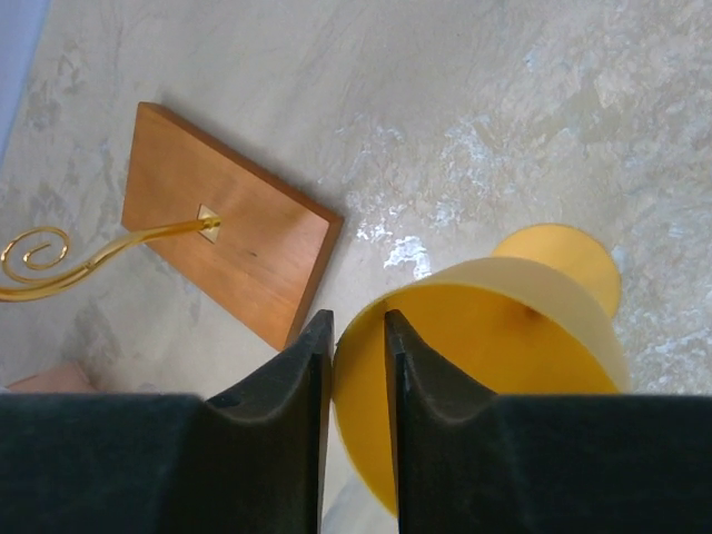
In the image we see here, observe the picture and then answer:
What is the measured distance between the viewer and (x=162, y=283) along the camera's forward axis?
17.23 inches

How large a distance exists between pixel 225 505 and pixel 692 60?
0.260m

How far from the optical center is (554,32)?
0.226 metres

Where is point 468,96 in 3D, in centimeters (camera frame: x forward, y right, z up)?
(25.4, 6.2, 10.3)

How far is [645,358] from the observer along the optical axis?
9.40 inches

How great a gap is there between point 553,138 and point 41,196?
22.33 inches

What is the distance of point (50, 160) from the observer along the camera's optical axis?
492mm

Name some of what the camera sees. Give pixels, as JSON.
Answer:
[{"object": "bowl", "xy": [501, 334]}]

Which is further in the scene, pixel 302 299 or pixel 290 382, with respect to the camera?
pixel 302 299

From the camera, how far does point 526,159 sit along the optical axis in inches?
9.70

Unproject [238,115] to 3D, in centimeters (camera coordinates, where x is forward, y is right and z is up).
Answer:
(34.1, -9.8, 12.4)

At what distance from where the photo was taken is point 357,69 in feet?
0.932

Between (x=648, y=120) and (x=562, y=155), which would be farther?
(x=562, y=155)

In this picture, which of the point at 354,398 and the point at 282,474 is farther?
the point at 354,398

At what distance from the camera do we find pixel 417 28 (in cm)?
25.9

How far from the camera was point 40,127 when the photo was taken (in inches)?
19.19

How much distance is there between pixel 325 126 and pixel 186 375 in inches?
11.86

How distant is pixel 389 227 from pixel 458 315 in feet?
0.428
